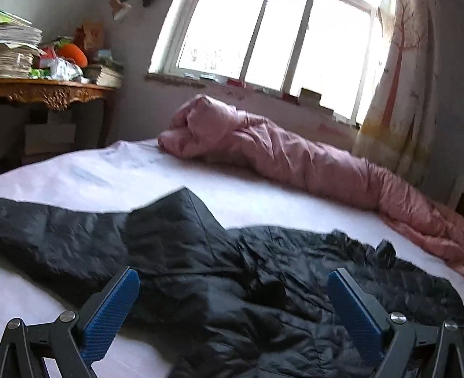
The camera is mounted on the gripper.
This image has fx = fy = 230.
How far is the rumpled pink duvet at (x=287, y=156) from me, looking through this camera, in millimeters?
about 830 millimeters

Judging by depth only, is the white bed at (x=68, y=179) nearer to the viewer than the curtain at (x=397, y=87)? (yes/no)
yes

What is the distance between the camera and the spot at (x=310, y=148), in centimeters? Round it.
about 86 centimeters

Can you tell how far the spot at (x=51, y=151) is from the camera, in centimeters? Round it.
about 96 centimeters

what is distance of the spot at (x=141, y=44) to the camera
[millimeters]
about 1073 millimeters

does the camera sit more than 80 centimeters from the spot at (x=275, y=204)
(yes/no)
no

